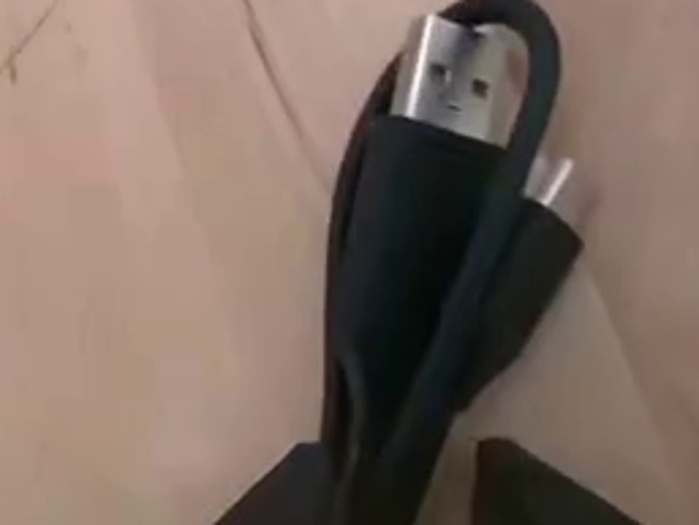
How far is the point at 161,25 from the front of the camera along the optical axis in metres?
0.123

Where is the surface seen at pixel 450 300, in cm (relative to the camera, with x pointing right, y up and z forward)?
(1.2, -0.5, 10.2)

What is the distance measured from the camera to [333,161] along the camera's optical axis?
0.373ft

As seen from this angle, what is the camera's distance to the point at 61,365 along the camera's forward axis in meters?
0.122

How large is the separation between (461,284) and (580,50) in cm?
3.2

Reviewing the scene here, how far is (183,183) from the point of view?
120mm

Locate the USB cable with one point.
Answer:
(420, 278)

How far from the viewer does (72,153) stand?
0.125m

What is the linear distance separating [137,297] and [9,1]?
4.9 centimetres

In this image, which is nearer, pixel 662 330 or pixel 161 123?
pixel 662 330

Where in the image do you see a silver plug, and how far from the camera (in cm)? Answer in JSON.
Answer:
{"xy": [455, 74], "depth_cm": 10.7}

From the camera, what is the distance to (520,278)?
10.2cm

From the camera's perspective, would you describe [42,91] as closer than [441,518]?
No

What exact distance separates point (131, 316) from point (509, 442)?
0.174 feet

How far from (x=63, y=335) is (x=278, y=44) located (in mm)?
50

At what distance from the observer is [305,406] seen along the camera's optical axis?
111 mm

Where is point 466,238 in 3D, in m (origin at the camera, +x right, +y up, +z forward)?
(0.013, 0.003, 0.103)

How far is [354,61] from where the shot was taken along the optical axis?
11.5cm
